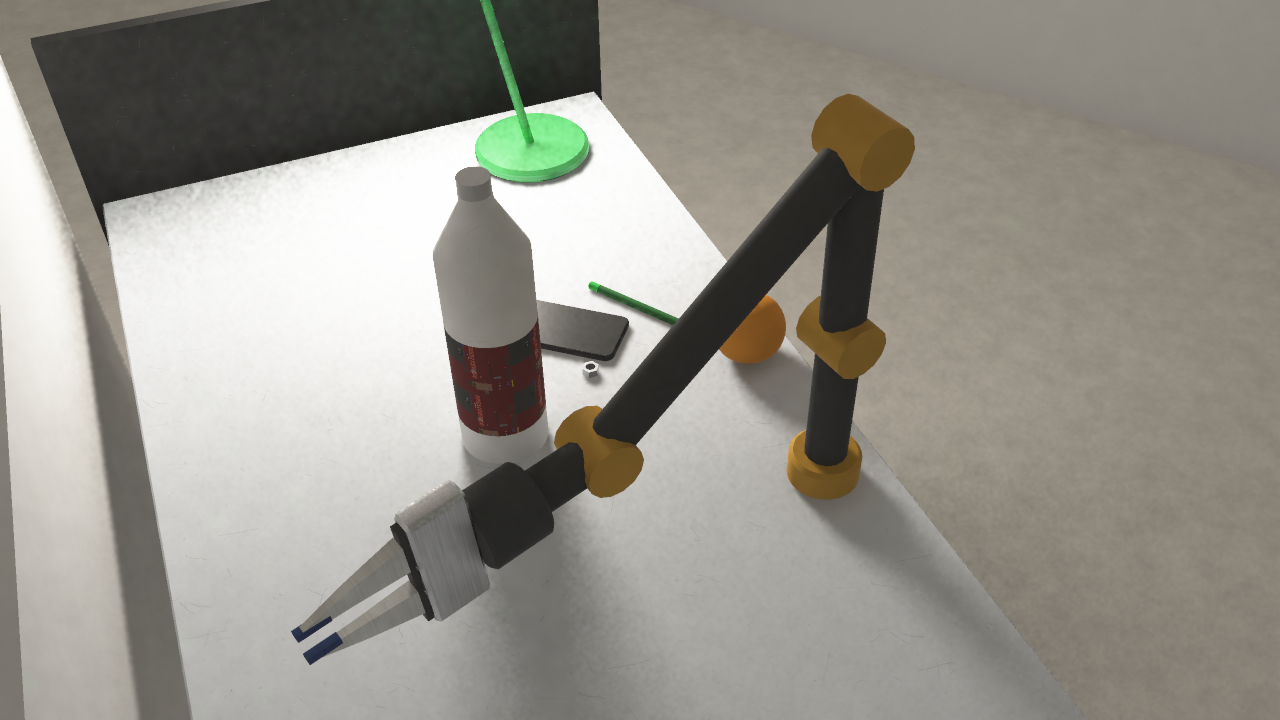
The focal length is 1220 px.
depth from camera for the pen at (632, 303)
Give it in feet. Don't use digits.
Five feet

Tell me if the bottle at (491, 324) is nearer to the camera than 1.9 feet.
No

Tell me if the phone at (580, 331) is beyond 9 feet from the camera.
No

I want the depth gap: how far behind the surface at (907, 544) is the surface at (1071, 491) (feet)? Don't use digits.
Four feet

